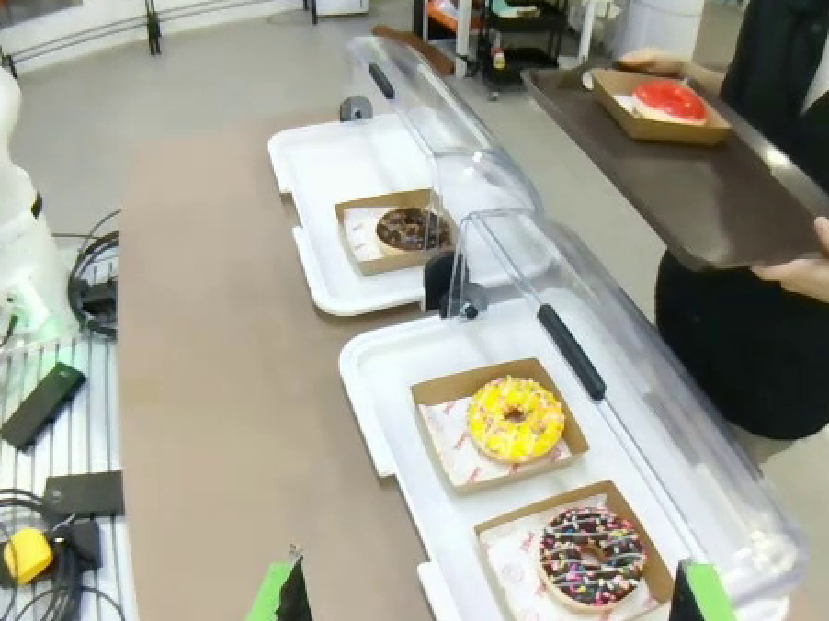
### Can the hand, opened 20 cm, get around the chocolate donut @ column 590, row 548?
Yep

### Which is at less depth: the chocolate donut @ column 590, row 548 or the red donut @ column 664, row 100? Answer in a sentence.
In the comparison between the chocolate donut @ column 590, row 548 and the red donut @ column 664, row 100, the closer to the camera is the chocolate donut.

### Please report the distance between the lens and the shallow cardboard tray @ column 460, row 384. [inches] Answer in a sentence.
The shallow cardboard tray @ column 460, row 384 has a depth from the camera of 26.9 in.

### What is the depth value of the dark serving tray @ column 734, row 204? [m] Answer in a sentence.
The dark serving tray @ column 734, row 204 lies at roughly 0.627 m from the camera.

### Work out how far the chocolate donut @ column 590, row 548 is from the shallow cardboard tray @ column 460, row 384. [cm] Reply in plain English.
Straight-line distance, the chocolate donut @ column 590, row 548 to the shallow cardboard tray @ column 460, row 384: 22.3 cm.

